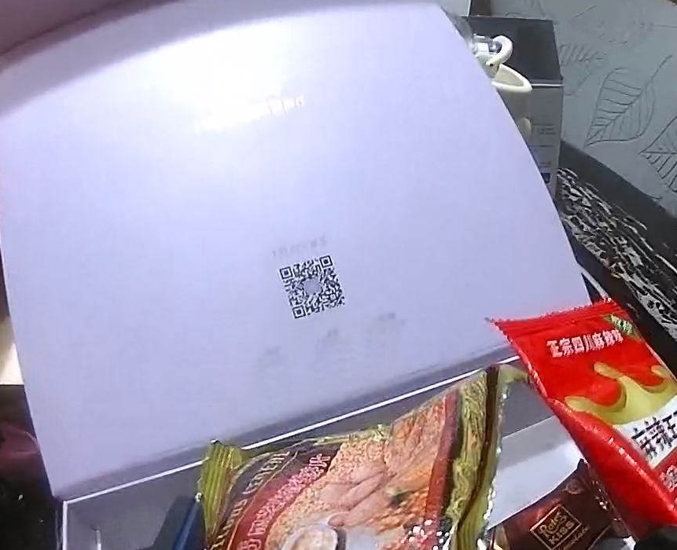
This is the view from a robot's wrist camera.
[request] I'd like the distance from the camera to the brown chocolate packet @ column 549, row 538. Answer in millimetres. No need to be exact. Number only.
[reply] 157
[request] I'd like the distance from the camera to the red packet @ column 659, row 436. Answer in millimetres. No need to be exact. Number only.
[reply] 94
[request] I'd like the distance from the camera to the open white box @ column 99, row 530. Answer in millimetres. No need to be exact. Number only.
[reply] 146
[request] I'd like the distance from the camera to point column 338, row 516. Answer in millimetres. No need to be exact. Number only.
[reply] 74
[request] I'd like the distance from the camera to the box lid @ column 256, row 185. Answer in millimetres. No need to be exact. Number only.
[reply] 177
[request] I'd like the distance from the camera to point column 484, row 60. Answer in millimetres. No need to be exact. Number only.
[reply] 236
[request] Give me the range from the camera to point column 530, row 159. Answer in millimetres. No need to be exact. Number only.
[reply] 199
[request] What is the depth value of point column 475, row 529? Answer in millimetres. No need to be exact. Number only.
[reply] 61
